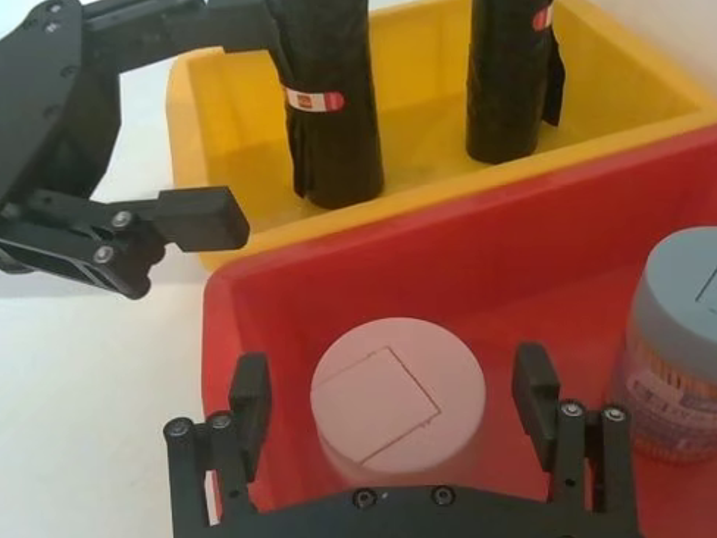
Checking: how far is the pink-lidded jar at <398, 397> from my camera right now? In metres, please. 0.159 metres.
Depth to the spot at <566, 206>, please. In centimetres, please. I'd say 23.5 centimetres.
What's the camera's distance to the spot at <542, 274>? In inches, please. 10.3 inches.
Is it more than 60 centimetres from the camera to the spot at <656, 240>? no
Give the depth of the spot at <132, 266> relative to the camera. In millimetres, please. Close to 144 millimetres.
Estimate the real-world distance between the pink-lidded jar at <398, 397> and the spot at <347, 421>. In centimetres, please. Roughly 1.5 centimetres.
